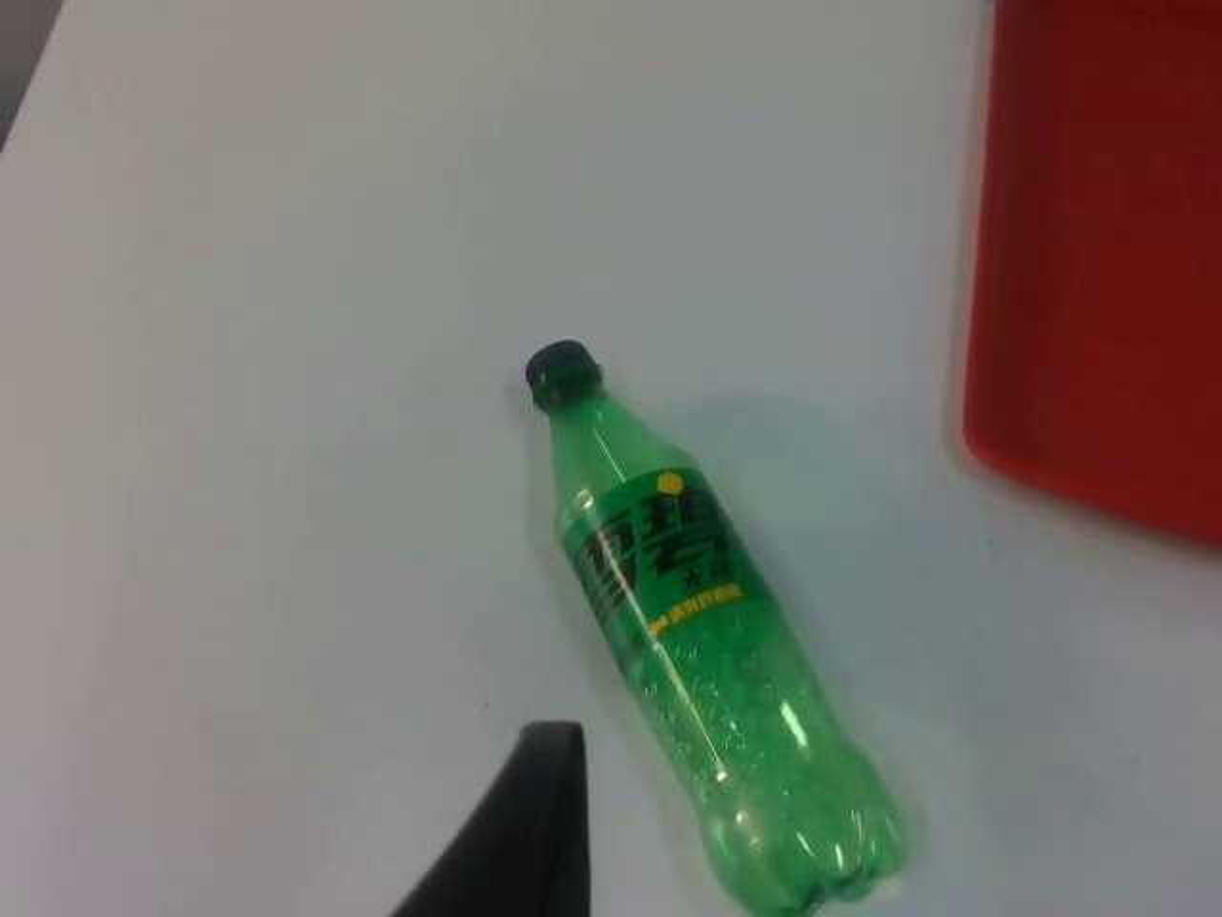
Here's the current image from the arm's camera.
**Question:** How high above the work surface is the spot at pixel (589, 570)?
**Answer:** Relative to the work surface, the height of the spot at pixel (589, 570) is 0.037 m.

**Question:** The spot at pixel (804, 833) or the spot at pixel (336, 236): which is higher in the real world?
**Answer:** The one that's higher is the spot at pixel (804, 833).

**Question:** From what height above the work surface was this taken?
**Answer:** The camera is 0.417 m above the work surface.

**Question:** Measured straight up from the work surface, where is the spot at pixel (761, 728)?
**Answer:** Relative to the work surface, the height of the spot at pixel (761, 728) is 0.048 m.

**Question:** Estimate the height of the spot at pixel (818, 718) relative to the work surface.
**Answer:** Relative to the work surface, the height of the spot at pixel (818, 718) is 0.040 m.

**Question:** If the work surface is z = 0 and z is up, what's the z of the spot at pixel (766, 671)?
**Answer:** Measured up from the work surface, the spot at pixel (766, 671) is at 0.050 m.

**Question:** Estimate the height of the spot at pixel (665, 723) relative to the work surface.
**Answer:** Relative to the work surface, the height of the spot at pixel (665, 723) is 0.036 m.

